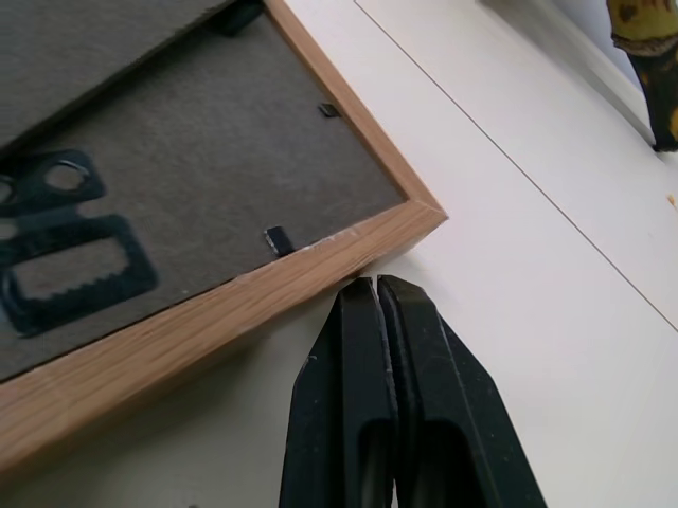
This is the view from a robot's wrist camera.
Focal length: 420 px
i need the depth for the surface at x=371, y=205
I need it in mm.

Maybe 109 millimeters.

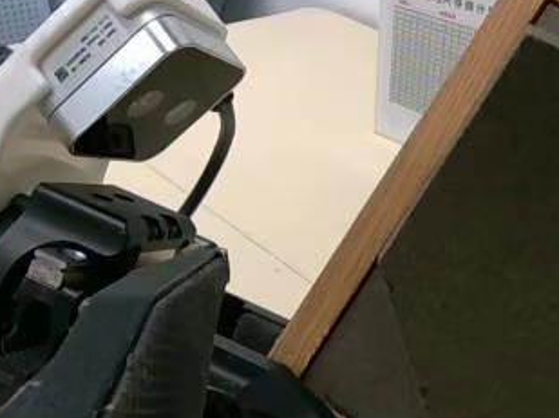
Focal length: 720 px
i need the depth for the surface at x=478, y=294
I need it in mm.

Maybe 104 millimeters.

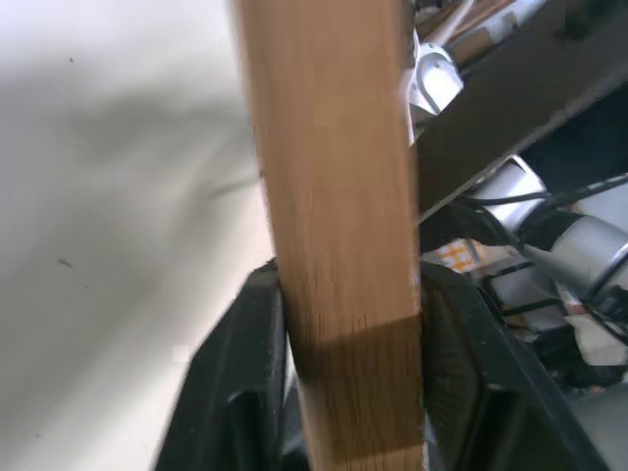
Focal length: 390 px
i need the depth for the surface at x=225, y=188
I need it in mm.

Maybe 312 millimeters.

